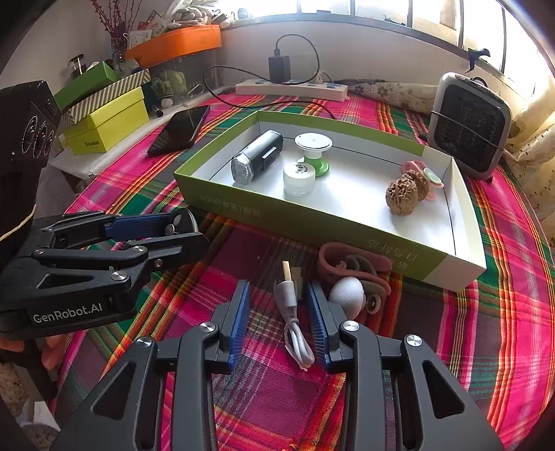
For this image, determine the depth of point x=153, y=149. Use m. That's 0.257m.
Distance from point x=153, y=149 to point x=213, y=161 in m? Roughly 0.138m in a straight line.
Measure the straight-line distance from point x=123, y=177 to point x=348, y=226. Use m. Best guess: 0.292m.
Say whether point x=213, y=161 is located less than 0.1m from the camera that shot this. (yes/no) no
